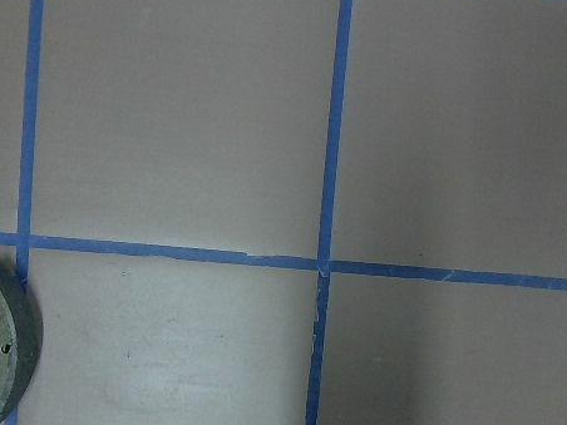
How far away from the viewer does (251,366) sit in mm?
472

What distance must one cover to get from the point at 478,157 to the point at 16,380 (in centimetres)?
40.5

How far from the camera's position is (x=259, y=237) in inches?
18.61

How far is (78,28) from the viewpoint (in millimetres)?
476

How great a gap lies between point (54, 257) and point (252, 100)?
20.1 centimetres

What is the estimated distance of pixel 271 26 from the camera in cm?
47.4

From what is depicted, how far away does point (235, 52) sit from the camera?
0.474 meters

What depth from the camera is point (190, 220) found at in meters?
0.474

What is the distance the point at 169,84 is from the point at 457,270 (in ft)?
0.905

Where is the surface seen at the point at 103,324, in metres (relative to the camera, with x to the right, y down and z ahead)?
(-0.144, 0.090, 0.474)

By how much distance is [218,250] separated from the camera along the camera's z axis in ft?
1.552

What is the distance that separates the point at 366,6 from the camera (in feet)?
1.552

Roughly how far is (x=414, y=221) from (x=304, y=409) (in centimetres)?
18.0

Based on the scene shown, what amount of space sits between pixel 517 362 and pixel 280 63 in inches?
12.39

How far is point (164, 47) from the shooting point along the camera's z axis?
18.69 inches

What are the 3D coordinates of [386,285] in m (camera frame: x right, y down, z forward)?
(0.085, 0.060, 0.471)

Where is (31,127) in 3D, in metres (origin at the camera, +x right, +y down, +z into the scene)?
(-0.196, -0.066, 0.476)

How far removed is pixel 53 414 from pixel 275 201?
24.8 centimetres
